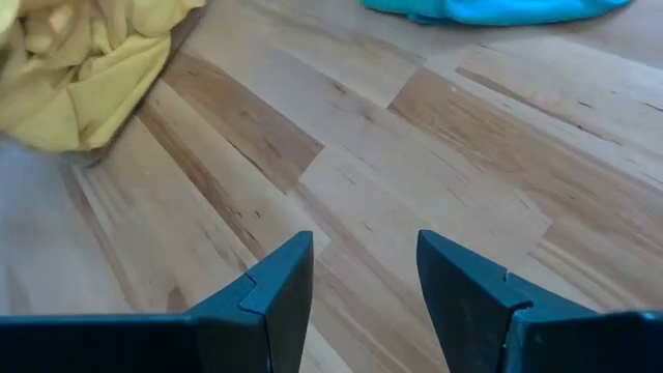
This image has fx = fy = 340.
Query: If the gripper's fingertips can travel only 6in, is the yellow towel located at (86, 47) out of reach? (Y/N)
Result: Y.
Query: In the wrist camera image, does the yellow towel located at (86, 47) need to be moved right or left to be at the teal-blue microfiber towel located at (532, 16)?
Result: Right.
